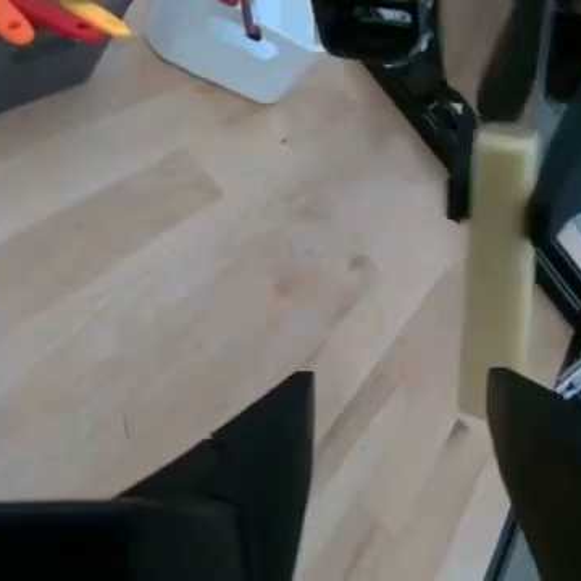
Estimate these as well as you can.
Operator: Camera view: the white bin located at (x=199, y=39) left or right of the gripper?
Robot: Left.
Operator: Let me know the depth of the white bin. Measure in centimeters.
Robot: 41.1 centimetres.
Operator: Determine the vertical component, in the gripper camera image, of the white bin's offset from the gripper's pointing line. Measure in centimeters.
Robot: 10.6 centimetres up.
